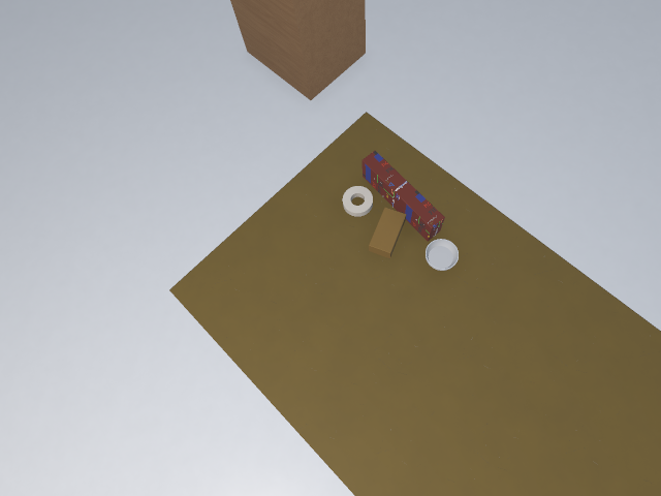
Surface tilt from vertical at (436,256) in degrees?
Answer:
about 90 deg
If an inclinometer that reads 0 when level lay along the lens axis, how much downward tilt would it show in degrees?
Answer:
about 68 deg
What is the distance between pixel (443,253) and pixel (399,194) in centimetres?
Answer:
about 16.1 cm
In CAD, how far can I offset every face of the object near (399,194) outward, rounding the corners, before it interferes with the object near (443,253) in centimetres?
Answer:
about 1.2 cm
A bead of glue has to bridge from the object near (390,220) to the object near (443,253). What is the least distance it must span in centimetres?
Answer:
about 6.6 cm
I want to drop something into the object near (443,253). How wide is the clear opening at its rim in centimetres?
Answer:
about 6.6 cm
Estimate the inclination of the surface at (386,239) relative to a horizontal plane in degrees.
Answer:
about 0 deg
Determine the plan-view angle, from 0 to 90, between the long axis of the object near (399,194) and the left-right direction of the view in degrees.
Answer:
about 51 deg
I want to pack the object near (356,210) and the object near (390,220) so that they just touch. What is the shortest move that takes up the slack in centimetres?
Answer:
about 3.2 cm
